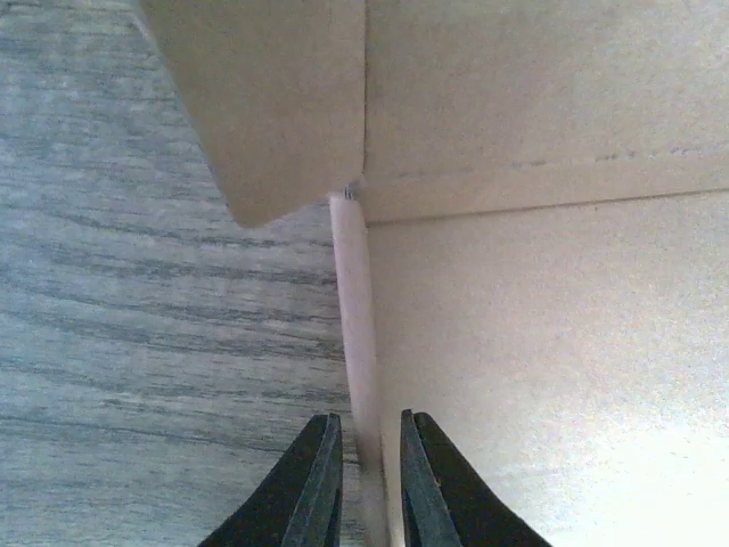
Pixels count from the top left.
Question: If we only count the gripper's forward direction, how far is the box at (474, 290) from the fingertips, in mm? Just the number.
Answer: 33

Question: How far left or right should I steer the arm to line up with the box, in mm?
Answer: 27 right

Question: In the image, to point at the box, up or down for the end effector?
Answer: up

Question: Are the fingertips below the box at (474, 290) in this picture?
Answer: yes

